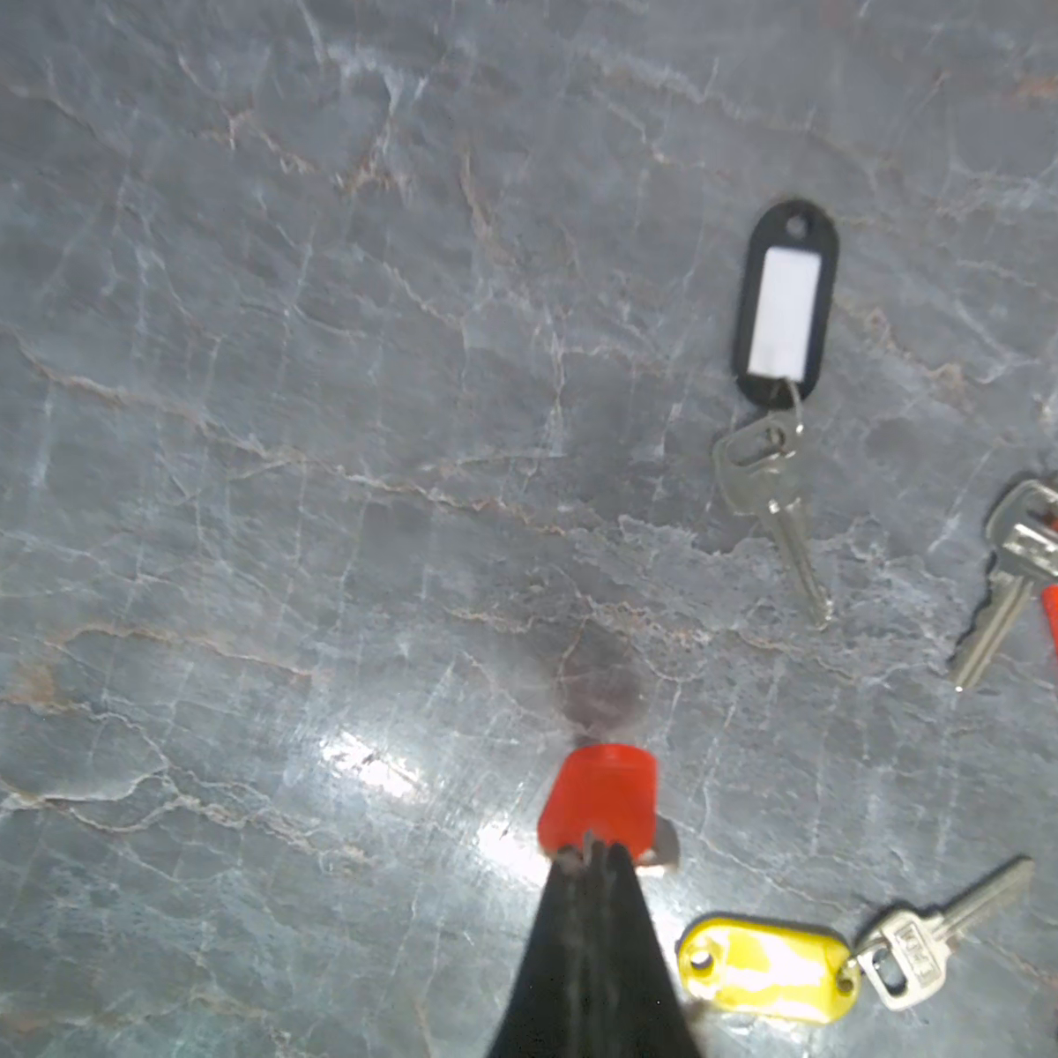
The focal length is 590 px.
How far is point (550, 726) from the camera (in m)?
0.153
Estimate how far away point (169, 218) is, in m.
0.143
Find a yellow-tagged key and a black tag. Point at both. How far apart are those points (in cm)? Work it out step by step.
Yellow-tagged key: at (760, 967), depth ≈ 15.6 cm
Black tag: at (795, 229), depth ≈ 14.9 cm
Difference in the image plane ≈ 18.0 cm
Depth difference = 15.6 - 14.9 = 0.7 cm
Total distance = sqrt(difference in the image plane^2 + depth difference^2) = sqrt(18.0^2 + 0.7^2) = 18.0 cm
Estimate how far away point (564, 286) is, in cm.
14.8
